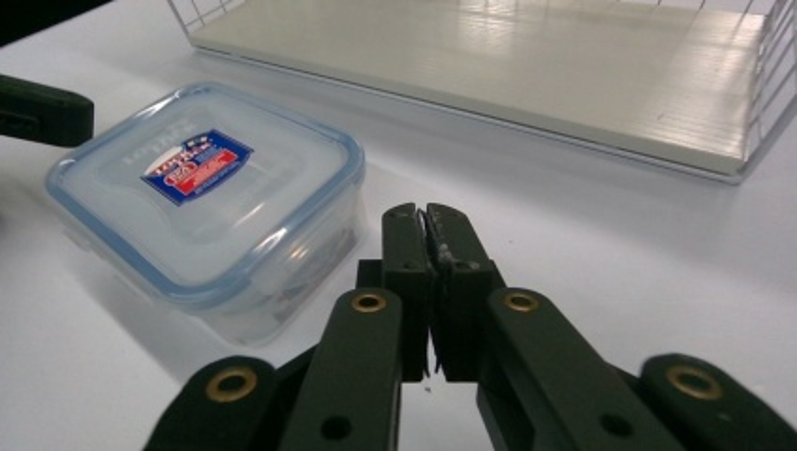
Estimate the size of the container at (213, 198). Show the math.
True size: about 12.1 cm
Edge pixels: (100, 135), (338, 265)
Size in the image = sqrt((338 - 100)^2 + (265 - 135)^2) = 271 px
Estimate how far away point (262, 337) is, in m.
0.163
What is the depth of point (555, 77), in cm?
24.1
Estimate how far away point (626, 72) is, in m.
0.235
